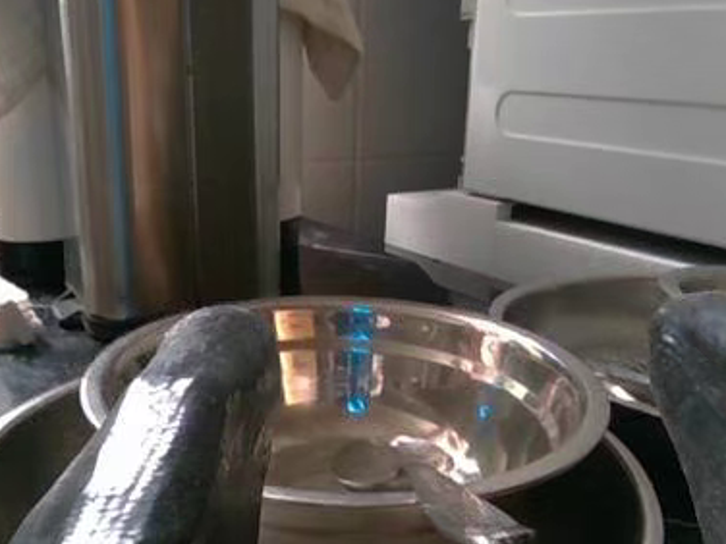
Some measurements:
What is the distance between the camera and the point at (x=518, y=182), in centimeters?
Around 55.2 centimeters.
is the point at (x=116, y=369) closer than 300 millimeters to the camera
yes
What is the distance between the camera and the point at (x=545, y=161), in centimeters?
53.3 centimeters.
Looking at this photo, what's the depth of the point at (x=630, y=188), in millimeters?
488 millimeters.
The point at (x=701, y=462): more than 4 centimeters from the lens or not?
yes
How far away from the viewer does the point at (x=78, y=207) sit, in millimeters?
I'd estimate 374 millimeters.
